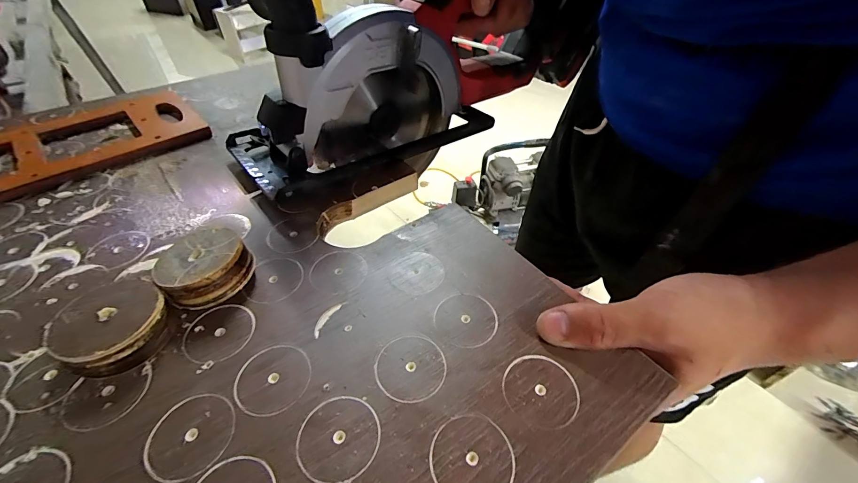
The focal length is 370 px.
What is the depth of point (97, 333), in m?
0.174
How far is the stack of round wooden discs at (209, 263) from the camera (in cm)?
20.7
